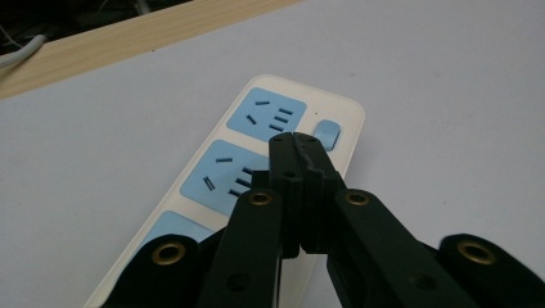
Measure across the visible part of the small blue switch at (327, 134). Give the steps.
Physical size ≈ 1.2 cm
Endpoints: (315, 128), (337, 139)
Size in the image = √((337 − 315)² + (139 − 128)²) = 25 px
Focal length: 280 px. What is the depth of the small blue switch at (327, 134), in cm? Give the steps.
Depth = focal length × physical size ÷ size in the image = 280 × 1.2 ÷ 25 = 13.4 cm
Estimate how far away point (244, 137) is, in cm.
14.1
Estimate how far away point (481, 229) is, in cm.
14.3
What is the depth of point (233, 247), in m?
0.058
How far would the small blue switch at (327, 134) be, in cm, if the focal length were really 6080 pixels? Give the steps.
Depth = focal length × physical size ÷ size in the image = 6080 × 1.2 ÷ 25 = 291.8 cm
